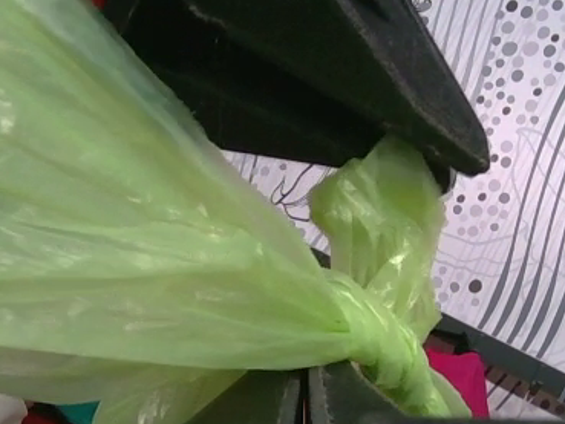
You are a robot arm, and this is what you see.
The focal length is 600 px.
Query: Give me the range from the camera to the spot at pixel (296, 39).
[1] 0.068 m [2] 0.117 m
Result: 2
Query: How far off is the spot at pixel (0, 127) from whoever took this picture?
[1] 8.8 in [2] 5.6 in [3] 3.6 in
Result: 3
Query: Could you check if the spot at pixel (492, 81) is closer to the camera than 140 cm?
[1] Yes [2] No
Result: 1
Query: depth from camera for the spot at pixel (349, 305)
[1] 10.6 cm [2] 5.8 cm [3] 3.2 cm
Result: 1
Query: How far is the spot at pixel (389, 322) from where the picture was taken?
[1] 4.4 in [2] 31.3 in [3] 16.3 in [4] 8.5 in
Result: 1
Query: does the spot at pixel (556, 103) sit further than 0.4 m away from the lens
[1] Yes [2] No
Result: 1
